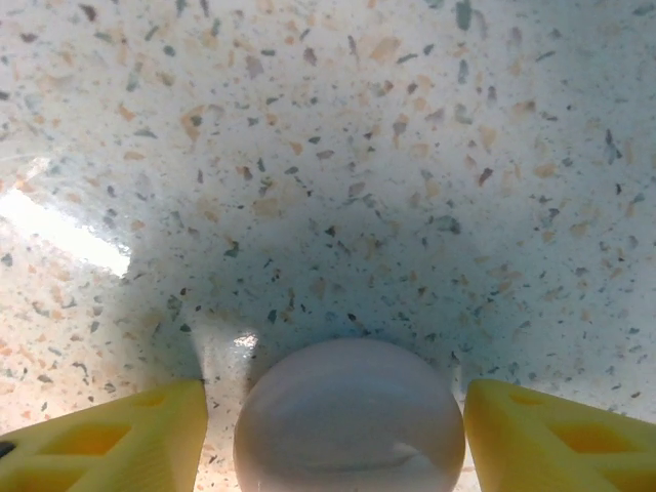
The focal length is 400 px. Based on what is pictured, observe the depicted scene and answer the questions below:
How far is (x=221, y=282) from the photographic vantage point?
3.30 inches

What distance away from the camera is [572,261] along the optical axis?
8.8 cm

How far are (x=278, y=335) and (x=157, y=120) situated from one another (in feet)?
0.163

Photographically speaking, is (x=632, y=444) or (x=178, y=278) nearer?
(x=632, y=444)

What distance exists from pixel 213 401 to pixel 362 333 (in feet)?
0.126

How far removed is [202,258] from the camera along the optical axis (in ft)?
0.268

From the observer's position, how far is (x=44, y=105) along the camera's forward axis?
0.070 m

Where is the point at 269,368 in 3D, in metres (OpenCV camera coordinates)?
(-0.014, 0.027, 0.092)

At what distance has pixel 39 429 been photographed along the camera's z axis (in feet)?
0.223

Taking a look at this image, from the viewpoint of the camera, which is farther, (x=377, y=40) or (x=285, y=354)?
(x=285, y=354)

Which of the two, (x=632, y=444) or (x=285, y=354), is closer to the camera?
(x=632, y=444)

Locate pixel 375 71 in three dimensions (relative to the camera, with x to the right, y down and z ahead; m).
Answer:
(0.008, -0.032, 0.072)

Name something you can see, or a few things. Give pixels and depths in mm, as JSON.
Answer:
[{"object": "pale case", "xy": [349, 420], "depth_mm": 76}]

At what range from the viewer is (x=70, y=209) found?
0.250 ft

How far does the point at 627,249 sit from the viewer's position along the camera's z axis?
8.8cm

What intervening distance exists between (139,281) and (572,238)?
0.302 feet

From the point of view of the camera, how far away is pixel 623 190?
0.273 ft

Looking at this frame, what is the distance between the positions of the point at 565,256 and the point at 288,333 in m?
0.063
